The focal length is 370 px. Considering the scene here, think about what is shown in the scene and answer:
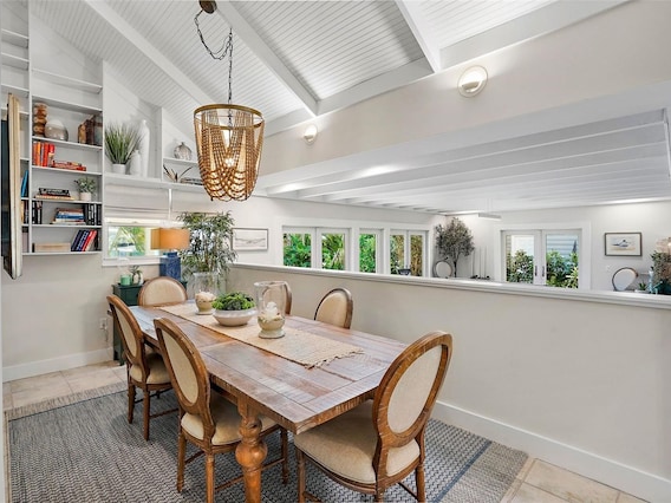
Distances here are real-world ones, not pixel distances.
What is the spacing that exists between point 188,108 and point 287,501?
4.12 m

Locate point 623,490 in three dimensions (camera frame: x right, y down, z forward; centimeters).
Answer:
(157, 131, 205)

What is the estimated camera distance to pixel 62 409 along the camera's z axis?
3.03m

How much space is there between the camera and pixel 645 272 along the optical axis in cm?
676

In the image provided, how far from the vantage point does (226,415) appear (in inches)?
75.2

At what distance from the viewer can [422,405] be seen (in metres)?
1.57

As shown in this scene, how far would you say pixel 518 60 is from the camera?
2292 millimetres

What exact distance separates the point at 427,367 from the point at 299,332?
47.4 inches

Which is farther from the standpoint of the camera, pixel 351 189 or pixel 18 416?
pixel 351 189

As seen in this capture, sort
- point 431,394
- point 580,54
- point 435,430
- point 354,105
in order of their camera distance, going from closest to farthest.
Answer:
point 431,394 < point 580,54 < point 435,430 < point 354,105

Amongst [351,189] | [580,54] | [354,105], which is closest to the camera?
[580,54]

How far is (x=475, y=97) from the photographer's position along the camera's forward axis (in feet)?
8.16

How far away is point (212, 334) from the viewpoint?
8.12 feet

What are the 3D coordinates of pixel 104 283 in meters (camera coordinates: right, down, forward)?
(-2.63, 0.37, 4.22)

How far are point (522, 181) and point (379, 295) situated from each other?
292 cm

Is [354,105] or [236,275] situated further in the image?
[236,275]

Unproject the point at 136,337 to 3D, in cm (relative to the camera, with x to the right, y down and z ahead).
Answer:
(-128, 55, 238)

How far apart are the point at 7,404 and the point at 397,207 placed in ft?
22.6

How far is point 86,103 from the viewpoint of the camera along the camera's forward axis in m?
4.01

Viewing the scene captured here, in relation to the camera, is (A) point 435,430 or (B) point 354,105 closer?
(A) point 435,430

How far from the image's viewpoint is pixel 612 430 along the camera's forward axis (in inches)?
82.8

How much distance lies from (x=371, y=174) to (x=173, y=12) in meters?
2.47

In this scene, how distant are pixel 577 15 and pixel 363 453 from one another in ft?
8.17
